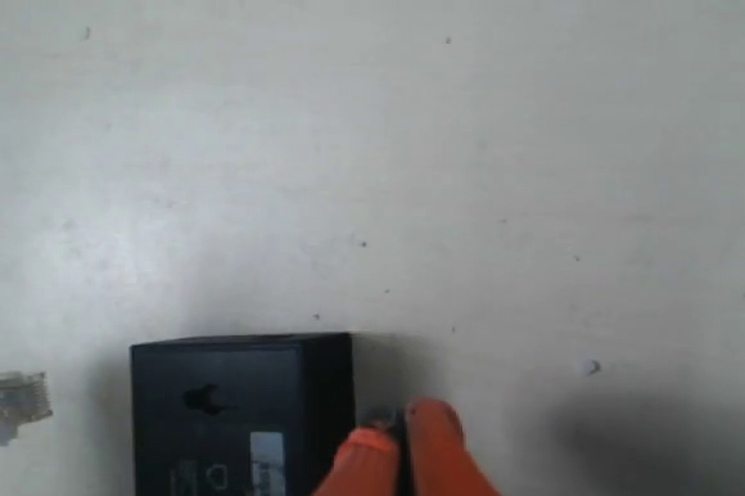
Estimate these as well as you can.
how far in front of the tool tip is the black network box near (x=244, y=418), along the approach
Reply in plain English.
=> Only counting the approach direction, the black network box near (x=244, y=418) is forward of the fingertip plane by 2.2 centimeters.
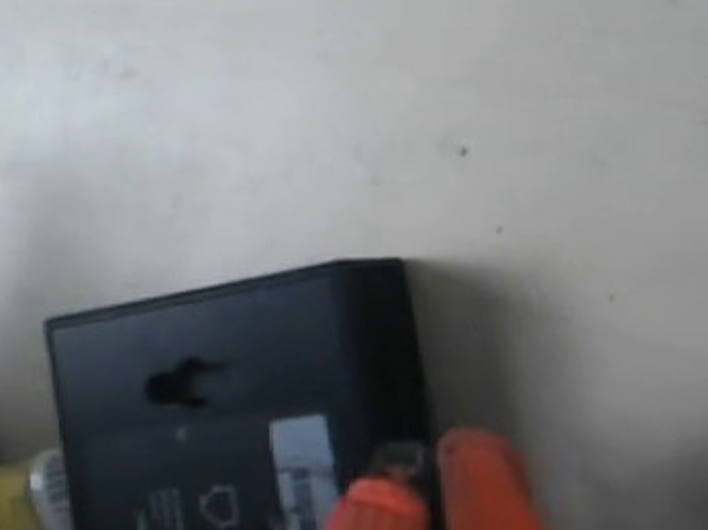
how far in front of the tool tip is the black network box near (x=223, y=410), along the approach
Reply in plain English.
=> Only counting the approach direction, the black network box near (x=223, y=410) is forward of the fingertip plane by 2.1 centimeters.
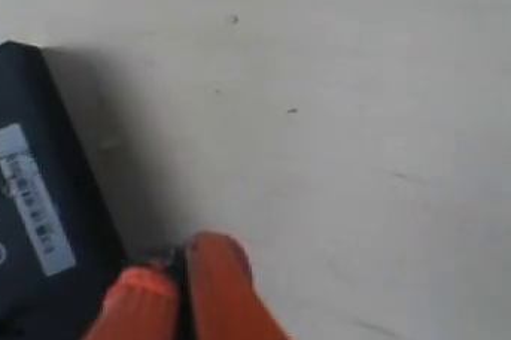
how far in front of the tool tip is the black network box near (x=5, y=240), along the approach
Reply in plain English.
=> Only counting the approach direction, the black network box near (x=5, y=240) is forward of the fingertip plane by 6.5 centimeters.
